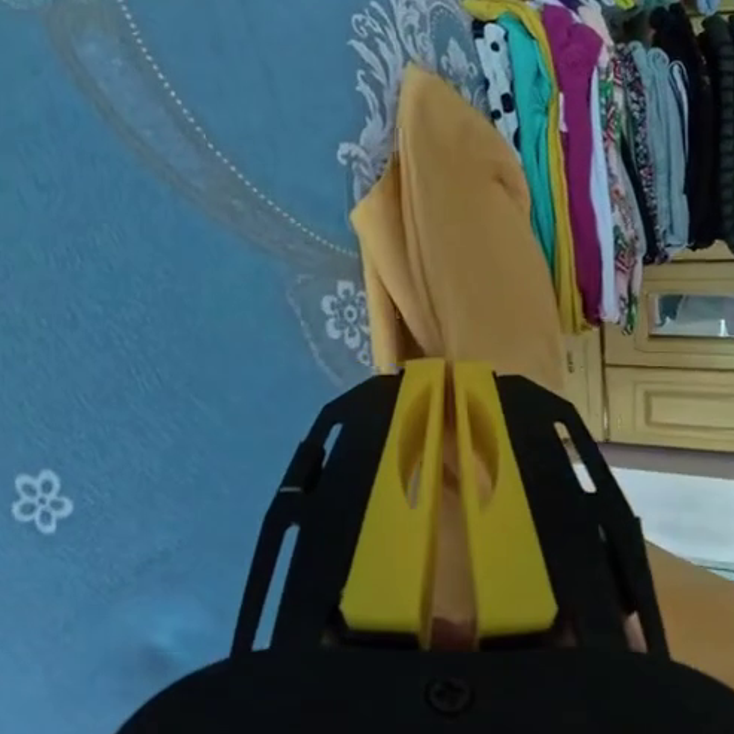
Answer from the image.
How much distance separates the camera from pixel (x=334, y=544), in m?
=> 0.073 m
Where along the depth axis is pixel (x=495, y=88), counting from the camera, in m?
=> 0.358 m
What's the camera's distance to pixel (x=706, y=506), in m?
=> 1.280 m
